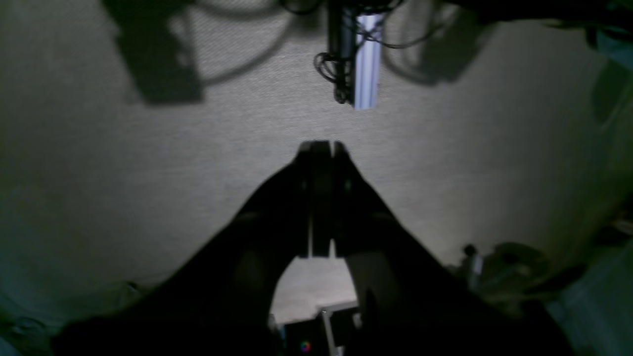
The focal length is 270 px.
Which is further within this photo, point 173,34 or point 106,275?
point 106,275

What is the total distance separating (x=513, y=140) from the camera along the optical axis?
549 millimetres

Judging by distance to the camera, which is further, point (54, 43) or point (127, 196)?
point (127, 196)

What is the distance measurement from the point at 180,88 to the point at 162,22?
0.084 meters

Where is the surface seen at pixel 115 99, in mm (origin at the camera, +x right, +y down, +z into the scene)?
(-292, -116, 376)

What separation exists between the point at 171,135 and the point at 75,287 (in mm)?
472

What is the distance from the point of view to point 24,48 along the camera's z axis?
0.319 m

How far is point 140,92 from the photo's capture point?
379 millimetres

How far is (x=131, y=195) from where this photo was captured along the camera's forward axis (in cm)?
47.5

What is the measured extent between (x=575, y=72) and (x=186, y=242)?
81.6 centimetres

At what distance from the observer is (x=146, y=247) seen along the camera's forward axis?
55.5 centimetres

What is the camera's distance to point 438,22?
39.0 centimetres

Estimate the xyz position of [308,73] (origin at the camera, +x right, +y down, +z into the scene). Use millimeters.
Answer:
(-20, -161, 402)

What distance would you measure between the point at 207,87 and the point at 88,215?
1.114ft

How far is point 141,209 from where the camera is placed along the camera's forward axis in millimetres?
498

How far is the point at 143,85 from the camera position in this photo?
0.374 metres

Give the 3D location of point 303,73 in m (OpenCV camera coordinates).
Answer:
(-0.028, -0.160, 0.401)

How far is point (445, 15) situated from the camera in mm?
385

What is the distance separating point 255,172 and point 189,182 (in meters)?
0.117

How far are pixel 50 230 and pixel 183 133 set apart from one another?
13.14 inches

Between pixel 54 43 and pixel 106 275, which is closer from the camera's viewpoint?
pixel 54 43
